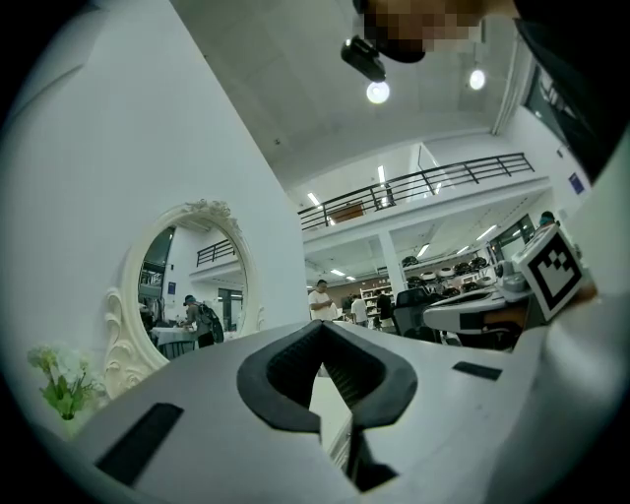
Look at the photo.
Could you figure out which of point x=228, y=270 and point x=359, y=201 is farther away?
point x=359, y=201
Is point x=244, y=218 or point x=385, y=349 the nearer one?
point x=385, y=349
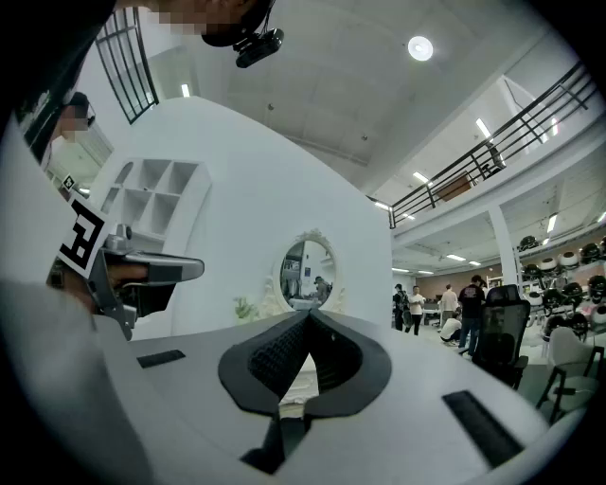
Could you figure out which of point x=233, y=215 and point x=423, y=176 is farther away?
point x=423, y=176
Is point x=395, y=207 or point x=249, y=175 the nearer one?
point x=249, y=175
